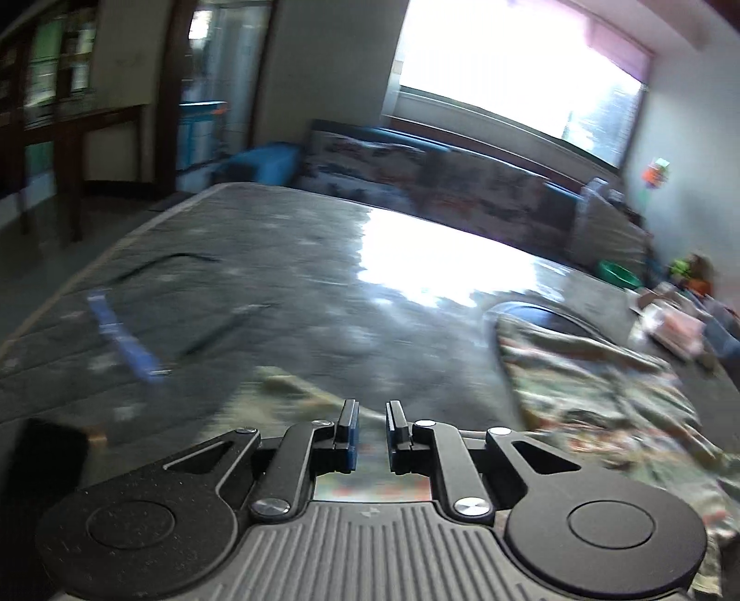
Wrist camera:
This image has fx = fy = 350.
The range from the camera to the point at (x=444, y=58) is two hundred five centimetres.
The range from the camera to the point at (x=155, y=214) is one hundred ninety-five centimetres.
The range from the camera to the point at (x=590, y=189) is one hundred seventy-five centimetres.
The range from the camera to the point at (x=535, y=353) is thirty-five centimetres.
